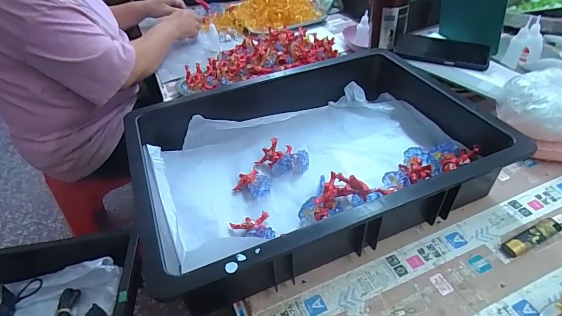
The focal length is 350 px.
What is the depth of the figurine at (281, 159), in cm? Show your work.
Endpoints: (262, 149), (307, 168)
Actual span ≈ 7.4 cm
Apparent span = √((307 - 262)² + (168 - 149)²) = 49 px
Distance from the camera = focal length · actual span / apparent span = 350 · 7.4 / 49 = 52.9 cm
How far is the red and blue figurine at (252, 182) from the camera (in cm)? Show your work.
Endpoints: (238, 177), (271, 186)
Actual span ≈ 4.8 cm
Apparent span = √((271 - 238)² + (186 - 177)²) = 34 px
Distance from the camera = focal length · actual span / apparent span = 350 · 4.8 / 34 = 49.4 cm
